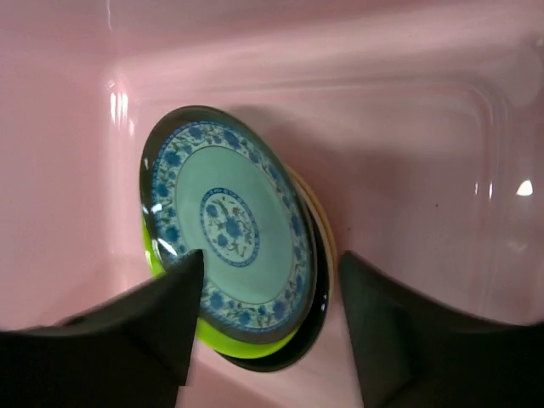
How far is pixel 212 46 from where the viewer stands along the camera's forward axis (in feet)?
0.794

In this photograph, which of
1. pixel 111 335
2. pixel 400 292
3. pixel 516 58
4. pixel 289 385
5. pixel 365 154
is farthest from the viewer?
pixel 289 385

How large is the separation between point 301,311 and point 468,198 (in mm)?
106

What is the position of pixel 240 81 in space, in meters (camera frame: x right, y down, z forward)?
(-0.026, -0.090, 0.237)

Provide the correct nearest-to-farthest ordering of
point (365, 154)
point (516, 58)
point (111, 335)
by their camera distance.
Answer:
point (111, 335), point (516, 58), point (365, 154)

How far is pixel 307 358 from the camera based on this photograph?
24.0 cm

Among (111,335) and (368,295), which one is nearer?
(111,335)

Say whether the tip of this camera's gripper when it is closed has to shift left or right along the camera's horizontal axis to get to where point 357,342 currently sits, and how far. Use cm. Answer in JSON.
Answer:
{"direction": "right", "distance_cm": 3.1}

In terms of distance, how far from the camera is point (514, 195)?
15.5cm

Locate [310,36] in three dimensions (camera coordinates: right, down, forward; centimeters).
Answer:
(1.9, -10.3, 19.9)

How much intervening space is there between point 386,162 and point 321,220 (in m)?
0.052

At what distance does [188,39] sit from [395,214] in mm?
195

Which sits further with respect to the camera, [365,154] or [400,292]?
[365,154]

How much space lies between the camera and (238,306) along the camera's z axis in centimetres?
22.0

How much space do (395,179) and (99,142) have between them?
286 millimetres

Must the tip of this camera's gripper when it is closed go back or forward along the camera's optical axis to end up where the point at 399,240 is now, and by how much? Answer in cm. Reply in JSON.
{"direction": "forward", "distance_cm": 4.1}

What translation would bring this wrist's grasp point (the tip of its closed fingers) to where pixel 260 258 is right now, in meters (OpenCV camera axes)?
(-0.008, 0.009, 0.056)

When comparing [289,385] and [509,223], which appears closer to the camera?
[509,223]

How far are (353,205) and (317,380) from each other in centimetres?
13.0

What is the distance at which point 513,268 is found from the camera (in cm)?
15.9

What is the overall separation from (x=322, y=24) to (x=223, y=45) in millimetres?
80

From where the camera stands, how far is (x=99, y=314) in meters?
0.081

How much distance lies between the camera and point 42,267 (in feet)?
1.033

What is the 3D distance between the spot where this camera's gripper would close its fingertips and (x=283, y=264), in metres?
0.046

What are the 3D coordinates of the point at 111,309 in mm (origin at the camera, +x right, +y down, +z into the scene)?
(-42, 26, 83)

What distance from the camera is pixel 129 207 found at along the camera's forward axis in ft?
1.124

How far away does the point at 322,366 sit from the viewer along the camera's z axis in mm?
233
